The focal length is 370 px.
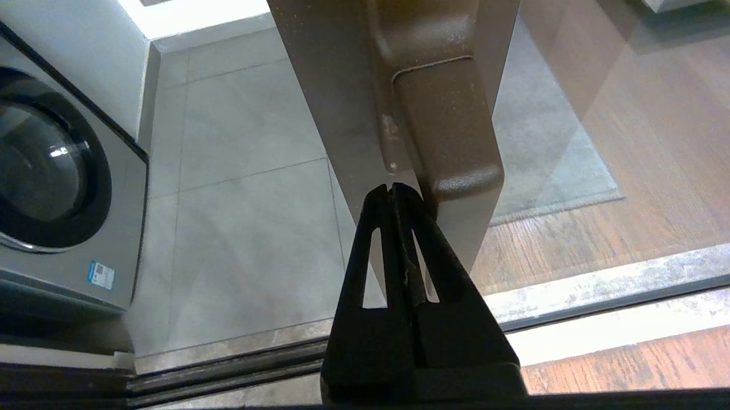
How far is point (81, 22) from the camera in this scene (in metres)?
1.290

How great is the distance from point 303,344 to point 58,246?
0.724m

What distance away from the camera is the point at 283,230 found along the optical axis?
131.0 centimetres

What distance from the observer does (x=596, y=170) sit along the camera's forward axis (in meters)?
1.225

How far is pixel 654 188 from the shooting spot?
1.182m

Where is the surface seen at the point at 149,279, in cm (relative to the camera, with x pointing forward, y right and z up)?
(130.4, -77.2, -26.0)

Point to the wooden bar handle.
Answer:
(441, 122)

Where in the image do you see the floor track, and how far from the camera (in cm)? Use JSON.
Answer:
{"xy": [228, 365], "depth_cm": 111.7}

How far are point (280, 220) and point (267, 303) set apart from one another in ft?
0.973

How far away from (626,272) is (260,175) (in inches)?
49.55

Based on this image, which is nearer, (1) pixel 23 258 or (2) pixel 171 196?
(1) pixel 23 258

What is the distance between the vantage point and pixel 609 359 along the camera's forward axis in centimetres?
94.8

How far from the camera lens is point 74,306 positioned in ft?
3.542

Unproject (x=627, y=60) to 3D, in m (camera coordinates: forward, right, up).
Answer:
(1.368, 0.987, 0.553)

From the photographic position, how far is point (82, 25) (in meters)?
1.289

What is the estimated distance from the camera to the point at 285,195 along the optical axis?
1.365 m

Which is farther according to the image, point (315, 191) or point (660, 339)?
point (315, 191)

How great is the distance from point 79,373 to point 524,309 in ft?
4.118

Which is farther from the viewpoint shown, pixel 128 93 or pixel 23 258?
pixel 128 93
